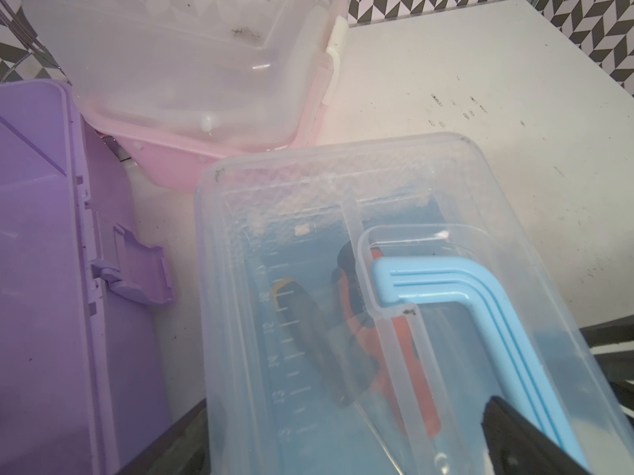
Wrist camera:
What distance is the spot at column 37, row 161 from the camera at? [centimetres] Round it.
around 25 cm
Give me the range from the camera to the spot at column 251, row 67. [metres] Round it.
around 0.17 m
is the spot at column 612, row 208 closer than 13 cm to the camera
no
